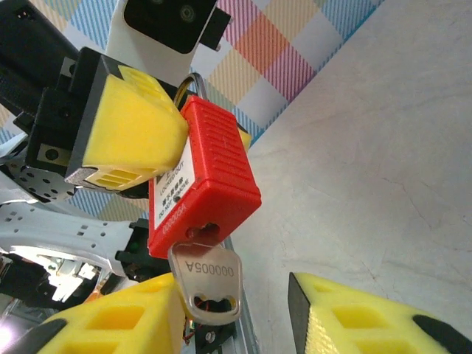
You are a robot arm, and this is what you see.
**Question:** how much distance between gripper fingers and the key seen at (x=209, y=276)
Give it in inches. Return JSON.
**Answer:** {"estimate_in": 0.6}

